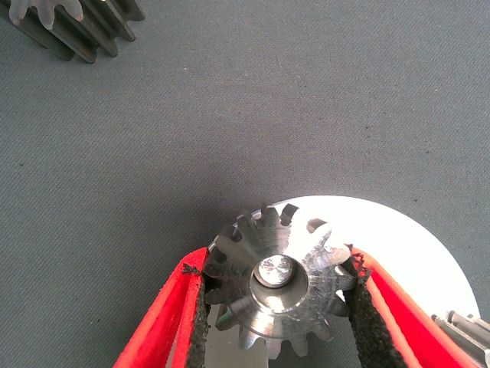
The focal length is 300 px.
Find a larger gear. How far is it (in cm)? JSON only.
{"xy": [278, 274], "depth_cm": 8.1}
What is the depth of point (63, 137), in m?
0.121
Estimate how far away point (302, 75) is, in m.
0.124
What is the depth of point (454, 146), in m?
0.128
